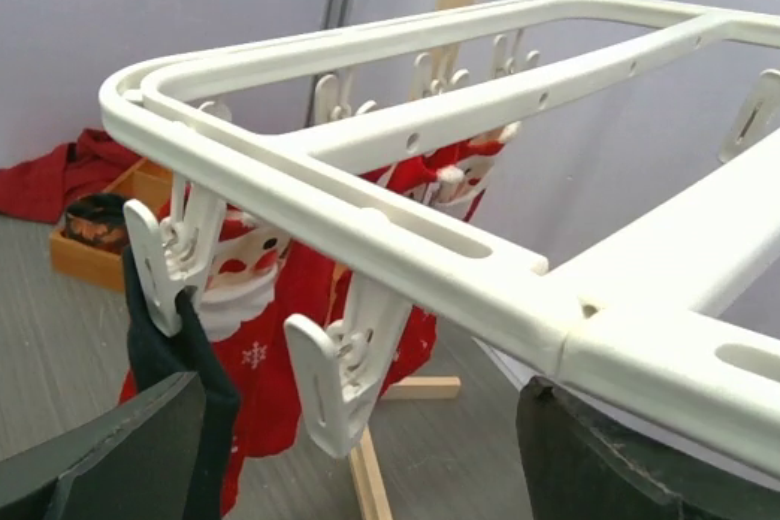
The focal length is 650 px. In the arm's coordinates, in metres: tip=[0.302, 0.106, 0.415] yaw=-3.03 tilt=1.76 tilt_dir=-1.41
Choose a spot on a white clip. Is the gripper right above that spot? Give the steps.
White clip: at (341, 356)
Where the gripper would land: (354, 386)
Gap right in the picture ≈ -0.003 m
Gap up in the picture ≈ 0.006 m
Picture right, in the arm's axes = (cos(yaw), sin(yaw)) = (cos(-3.03), sin(-3.03)) = (-0.994, -0.111)
Picture up, in the arm's axes = (-sin(yaw), cos(yaw)) = (0.111, -0.994)
Move = gap right × picture right + gap up × picture up = -0.003 × (-0.994, -0.111) + 0.006 × (0.111, -0.994) = (0.004, -0.006) m
New position = tip + move = (0.302, 0.106) + (0.004, -0.006) = (0.306, 0.100) m
Distance to move = √(0.004² + (-0.006)²) = 0.007 m
Lined up (within 0.02 m)? 0.007 < 0.02, so yes
